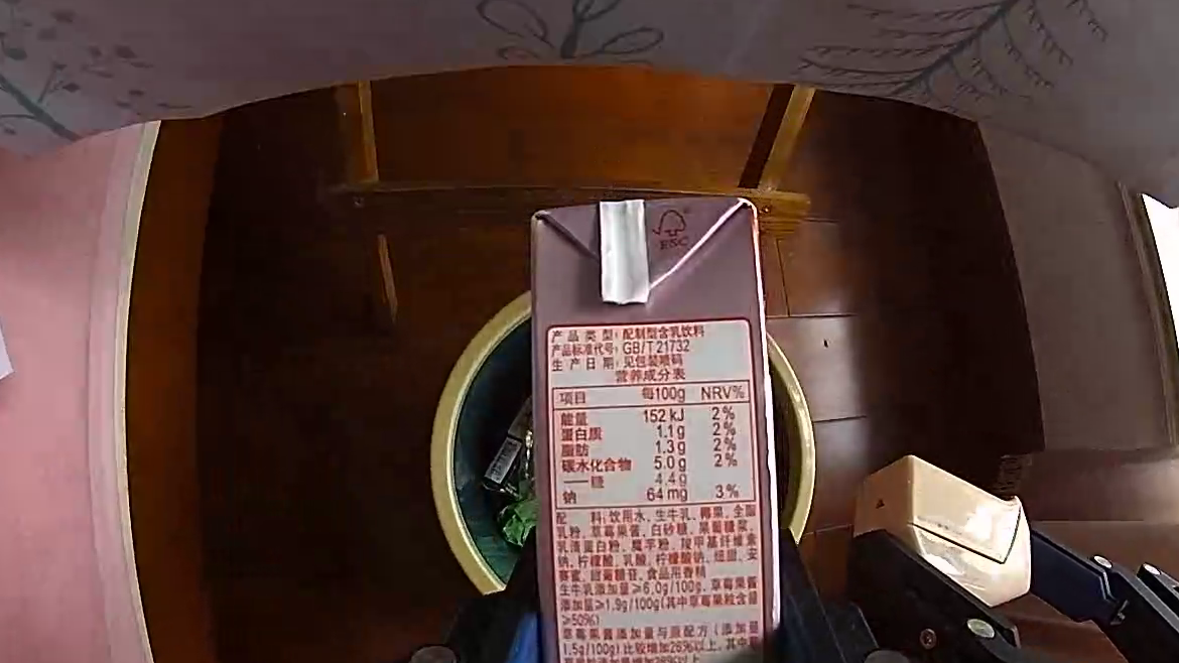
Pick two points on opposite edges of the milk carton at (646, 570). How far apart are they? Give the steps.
Actual span ≈ 3.6 cm
Endpoints: (539, 574), (777, 567)
Span in pixels = √((777 − 539)² + (574 − 567)²) = 238 px
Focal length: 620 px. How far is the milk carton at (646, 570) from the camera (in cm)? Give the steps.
Distance from the camera = focal length × actual span ÷ span in pixels = 620 × 3.6 ÷ 238 = 9.4 cm
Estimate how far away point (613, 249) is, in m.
0.10
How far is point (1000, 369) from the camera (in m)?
0.74
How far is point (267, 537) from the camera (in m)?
0.52
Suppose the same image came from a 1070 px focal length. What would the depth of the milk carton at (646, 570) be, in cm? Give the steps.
Distance from the camera = focal length × actual span ÷ span in pixels = 1070 × 3.6 ÷ 238 = 16.2 cm
